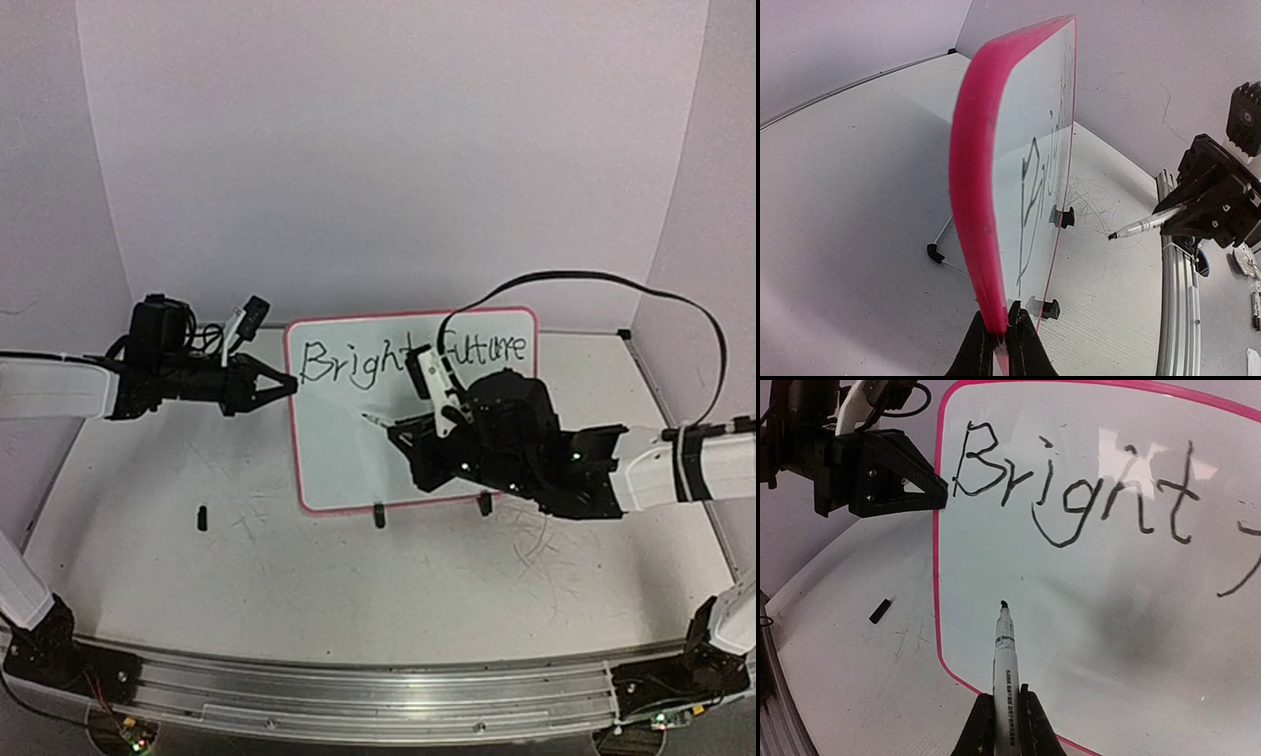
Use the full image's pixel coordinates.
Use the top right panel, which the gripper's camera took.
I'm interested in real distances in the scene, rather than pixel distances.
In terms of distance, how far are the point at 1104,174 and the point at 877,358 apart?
0.55 m

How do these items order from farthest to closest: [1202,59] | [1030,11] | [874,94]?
[1030,11]
[1202,59]
[874,94]

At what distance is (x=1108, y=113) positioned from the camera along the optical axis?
68.1 cm

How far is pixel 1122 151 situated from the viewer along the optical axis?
71.7 cm

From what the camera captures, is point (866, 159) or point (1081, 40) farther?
point (1081, 40)

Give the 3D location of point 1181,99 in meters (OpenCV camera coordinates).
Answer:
(0.468, -0.219, 0.575)

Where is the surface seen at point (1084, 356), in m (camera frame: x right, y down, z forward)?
(0.102, 0.218, 0.276)

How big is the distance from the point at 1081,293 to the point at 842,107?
49.0 centimetres

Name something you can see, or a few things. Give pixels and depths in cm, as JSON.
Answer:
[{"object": "marker", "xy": [1144, 226], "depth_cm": 16.6}]

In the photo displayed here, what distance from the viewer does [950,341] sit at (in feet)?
0.79

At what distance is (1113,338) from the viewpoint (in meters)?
0.31

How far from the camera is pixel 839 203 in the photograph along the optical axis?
289 millimetres

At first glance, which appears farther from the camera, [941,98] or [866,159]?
[941,98]

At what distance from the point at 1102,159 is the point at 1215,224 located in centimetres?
45.3

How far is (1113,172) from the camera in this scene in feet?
1.98

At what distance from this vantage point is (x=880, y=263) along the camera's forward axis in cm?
26.6

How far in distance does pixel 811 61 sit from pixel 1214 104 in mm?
919

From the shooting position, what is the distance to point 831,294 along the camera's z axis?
8.63 inches
